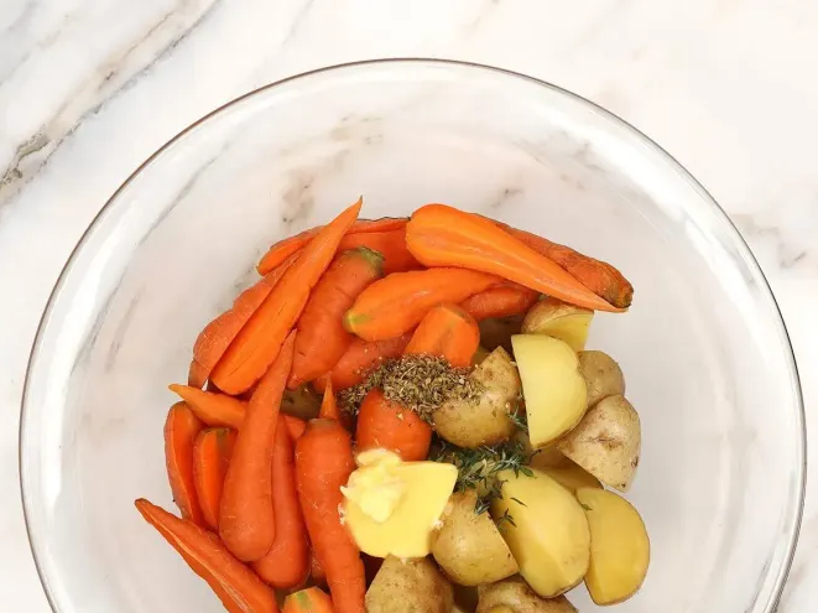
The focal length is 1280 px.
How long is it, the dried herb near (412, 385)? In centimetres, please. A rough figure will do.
My estimate is 5 cm.
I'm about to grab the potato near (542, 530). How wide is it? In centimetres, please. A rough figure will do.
Maybe 3 cm.
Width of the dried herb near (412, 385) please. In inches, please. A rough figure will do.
The dried herb near (412, 385): about 1 in.
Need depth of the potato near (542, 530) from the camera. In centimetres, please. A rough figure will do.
Looks like 45 cm.
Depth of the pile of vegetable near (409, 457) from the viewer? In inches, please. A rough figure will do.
18 in, roughly.
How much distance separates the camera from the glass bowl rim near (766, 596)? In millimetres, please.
I'd estimate 487 mm.
